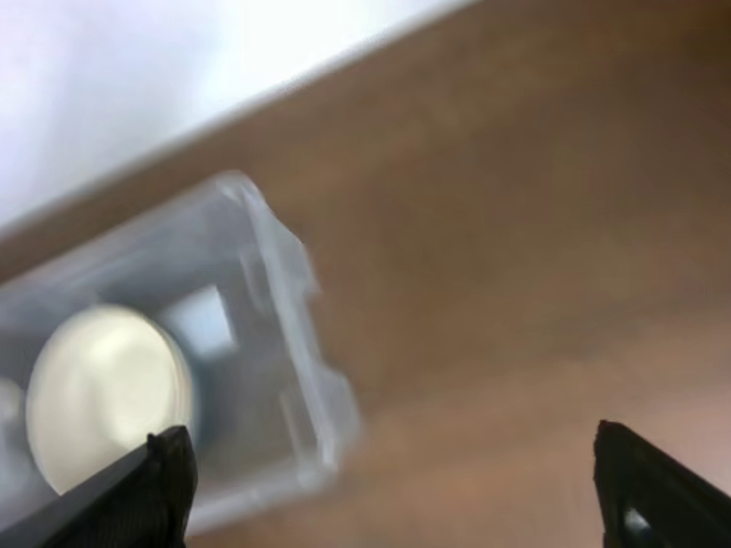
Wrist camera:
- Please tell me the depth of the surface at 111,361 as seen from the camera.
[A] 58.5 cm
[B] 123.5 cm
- A
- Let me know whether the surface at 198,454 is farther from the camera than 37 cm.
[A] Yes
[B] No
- A
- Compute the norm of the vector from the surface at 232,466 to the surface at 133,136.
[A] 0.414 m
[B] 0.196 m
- A
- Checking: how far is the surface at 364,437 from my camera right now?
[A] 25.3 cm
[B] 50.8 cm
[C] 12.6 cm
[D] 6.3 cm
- B
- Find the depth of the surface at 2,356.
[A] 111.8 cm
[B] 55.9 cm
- B
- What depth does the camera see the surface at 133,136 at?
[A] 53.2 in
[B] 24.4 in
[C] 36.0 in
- B
